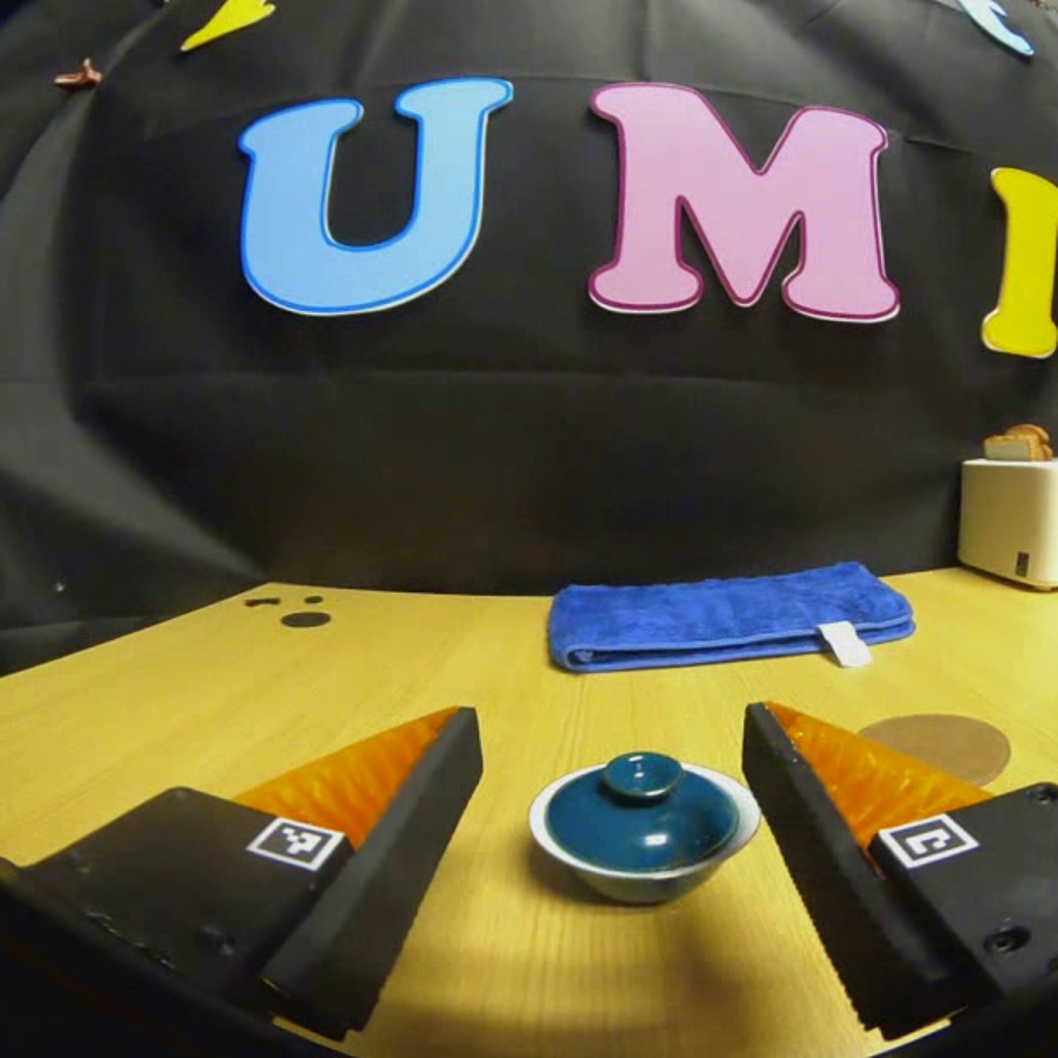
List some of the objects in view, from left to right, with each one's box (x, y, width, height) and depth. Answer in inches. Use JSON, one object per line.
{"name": "blue letter", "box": [239, 77, 273, 239], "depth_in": 19.6}
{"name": "blue lidded bowl", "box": [529, 752, 232, 151], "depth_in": 5.6}
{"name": "blue towel", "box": [548, 562, 366, 110], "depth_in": 18.5}
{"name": "pink letter", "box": [589, 84, 309, 239], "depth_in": 20.2}
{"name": "brown round coaster", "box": [859, 714, 151, 71], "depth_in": 8.4}
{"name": "bread slice", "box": [982, 424, 71, 38], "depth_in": 21.8}

